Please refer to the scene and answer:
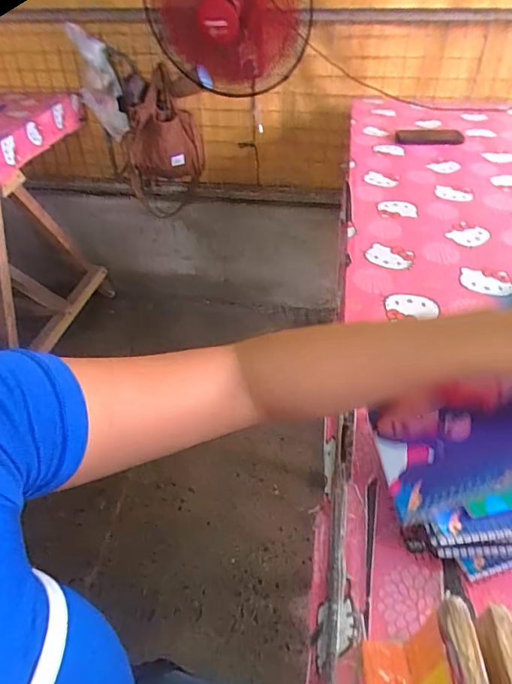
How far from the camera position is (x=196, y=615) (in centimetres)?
114.4

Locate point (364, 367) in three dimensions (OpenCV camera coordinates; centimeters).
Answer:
(7.9, 1.9, 32.9)

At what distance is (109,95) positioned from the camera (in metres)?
1.580

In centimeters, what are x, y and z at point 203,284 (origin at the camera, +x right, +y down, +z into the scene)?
(-23.9, -26.3, 207.6)

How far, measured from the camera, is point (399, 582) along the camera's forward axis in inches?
15.28

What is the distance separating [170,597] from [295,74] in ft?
5.166

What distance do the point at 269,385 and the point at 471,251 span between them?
610 mm

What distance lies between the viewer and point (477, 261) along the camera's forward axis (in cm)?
77.1

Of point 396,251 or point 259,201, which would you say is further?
point 259,201

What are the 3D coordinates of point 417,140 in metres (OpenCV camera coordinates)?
(0.418, -0.521, 1.177)

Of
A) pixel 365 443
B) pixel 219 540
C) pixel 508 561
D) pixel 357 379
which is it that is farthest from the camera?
pixel 219 540

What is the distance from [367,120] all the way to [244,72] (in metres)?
0.391

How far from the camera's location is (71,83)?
1.645m

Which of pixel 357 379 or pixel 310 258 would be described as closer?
pixel 357 379

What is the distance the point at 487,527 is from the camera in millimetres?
349

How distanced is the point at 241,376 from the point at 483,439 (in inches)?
7.42

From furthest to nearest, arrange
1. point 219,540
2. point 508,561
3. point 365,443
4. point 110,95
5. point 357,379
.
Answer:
point 110,95 > point 219,540 > point 365,443 > point 508,561 > point 357,379

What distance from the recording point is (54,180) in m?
1.834

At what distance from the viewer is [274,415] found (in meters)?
0.355

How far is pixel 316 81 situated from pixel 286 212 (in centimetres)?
43.7

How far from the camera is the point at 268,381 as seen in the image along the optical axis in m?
0.340

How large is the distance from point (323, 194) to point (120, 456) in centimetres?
161.7
